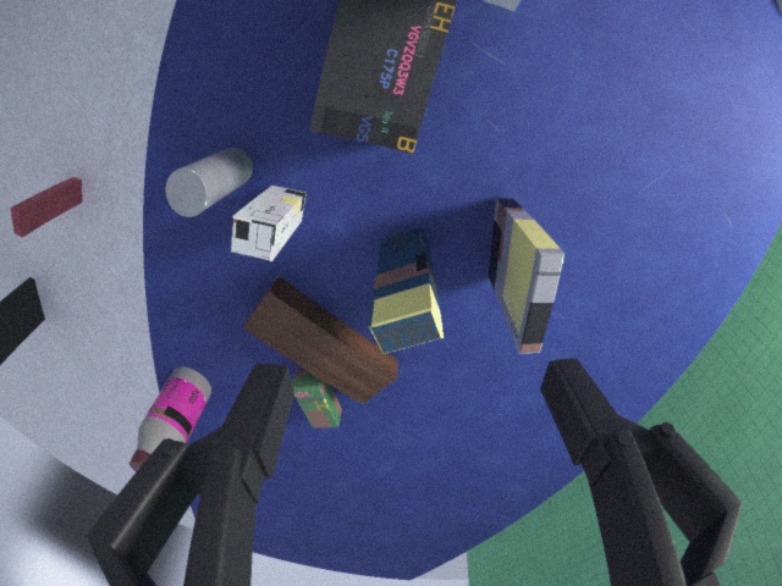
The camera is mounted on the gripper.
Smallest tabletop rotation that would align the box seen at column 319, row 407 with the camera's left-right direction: 78°
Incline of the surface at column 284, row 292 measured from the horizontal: 89°
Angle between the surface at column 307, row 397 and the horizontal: 0°
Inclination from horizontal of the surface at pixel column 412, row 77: 0°
